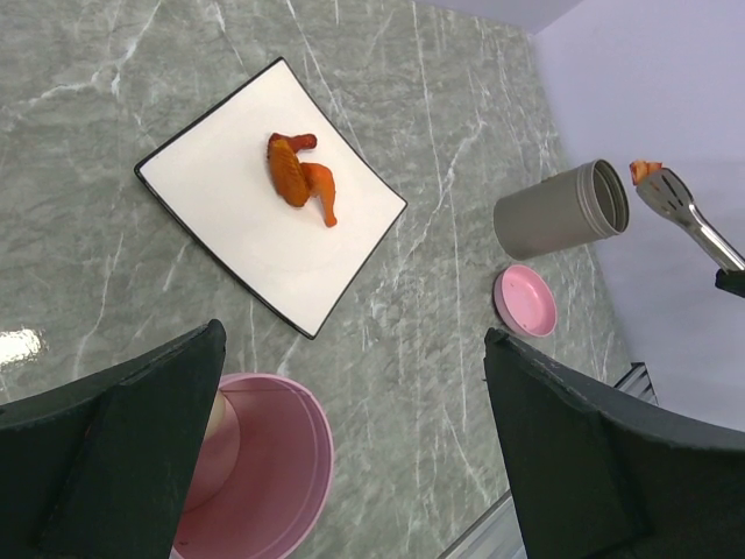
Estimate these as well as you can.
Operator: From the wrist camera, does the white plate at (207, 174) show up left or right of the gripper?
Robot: Left, no doubt.
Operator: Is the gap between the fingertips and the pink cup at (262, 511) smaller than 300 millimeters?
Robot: Yes
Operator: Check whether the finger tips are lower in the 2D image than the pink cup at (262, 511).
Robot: No.
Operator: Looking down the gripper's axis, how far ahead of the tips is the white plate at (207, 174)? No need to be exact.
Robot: 0.26 meters or so.
